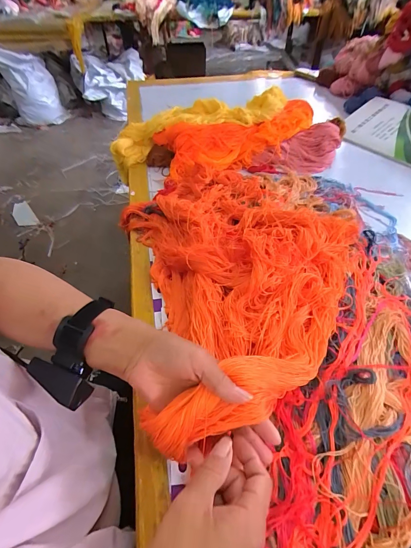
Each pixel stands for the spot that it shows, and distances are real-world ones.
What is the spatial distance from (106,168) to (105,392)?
2046 mm

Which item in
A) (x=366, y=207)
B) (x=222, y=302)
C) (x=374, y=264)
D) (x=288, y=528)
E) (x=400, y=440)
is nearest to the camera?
(x=288, y=528)

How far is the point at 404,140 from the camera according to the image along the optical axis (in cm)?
78.7

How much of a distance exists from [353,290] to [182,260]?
265mm

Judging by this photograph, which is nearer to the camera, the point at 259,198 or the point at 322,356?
the point at 322,356

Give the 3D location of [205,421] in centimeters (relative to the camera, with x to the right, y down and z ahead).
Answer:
(0.0, 14.2, 28.2)

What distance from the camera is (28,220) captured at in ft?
5.76

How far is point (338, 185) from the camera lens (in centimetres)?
66.3

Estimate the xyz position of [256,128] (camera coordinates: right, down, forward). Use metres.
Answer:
(0.125, -0.355, 0.715)

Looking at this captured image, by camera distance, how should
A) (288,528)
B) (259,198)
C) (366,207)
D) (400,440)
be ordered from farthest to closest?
(366,207) > (259,198) > (400,440) > (288,528)

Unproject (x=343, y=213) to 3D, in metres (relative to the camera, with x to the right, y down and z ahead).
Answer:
(0.259, -0.113, 0.551)

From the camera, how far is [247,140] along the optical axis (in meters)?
0.71

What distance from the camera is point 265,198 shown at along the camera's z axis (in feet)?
1.87

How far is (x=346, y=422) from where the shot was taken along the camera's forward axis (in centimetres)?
31.9

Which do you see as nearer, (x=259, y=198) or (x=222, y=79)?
(x=259, y=198)

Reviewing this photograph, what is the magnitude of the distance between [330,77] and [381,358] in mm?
1179

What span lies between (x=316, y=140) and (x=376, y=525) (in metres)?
0.73

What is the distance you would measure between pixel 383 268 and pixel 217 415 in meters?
0.39

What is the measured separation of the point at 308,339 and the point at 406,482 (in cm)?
16.1

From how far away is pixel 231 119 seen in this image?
0.70 meters

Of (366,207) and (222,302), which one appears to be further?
(366,207)

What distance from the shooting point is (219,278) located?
44.1cm

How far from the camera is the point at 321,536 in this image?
0.889 ft
